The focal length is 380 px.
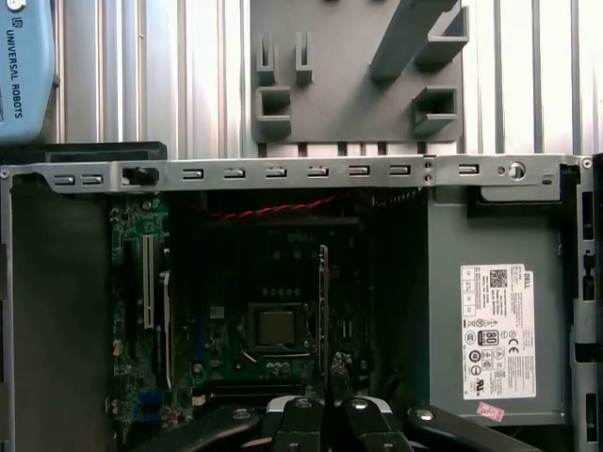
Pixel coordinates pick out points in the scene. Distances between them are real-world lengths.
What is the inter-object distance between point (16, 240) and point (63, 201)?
0.187 feet

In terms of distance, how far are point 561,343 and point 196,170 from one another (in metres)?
0.23

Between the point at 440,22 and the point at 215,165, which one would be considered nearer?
the point at 215,165

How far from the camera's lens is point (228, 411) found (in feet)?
0.36

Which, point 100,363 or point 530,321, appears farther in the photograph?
point 100,363

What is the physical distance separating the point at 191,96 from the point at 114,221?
14.3 cm

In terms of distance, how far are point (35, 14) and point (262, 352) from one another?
0.37 meters

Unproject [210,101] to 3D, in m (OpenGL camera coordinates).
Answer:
(-0.088, 0.128, -0.366)

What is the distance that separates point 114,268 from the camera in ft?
1.15

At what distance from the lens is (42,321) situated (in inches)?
10.39

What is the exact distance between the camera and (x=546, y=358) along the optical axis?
8.40 inches

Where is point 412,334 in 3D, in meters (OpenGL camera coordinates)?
(0.075, -0.069, -0.248)

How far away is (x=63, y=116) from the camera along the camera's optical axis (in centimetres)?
36.5

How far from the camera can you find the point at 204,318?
1.158 feet

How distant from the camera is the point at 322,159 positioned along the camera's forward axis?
7.80 inches

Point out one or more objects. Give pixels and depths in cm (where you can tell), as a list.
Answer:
- power supply (495, 321): 21.4 cm
- ram (322, 301)

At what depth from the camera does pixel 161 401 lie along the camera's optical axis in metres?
0.35

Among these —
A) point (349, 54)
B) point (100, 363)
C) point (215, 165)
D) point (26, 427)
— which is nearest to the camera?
point (215, 165)
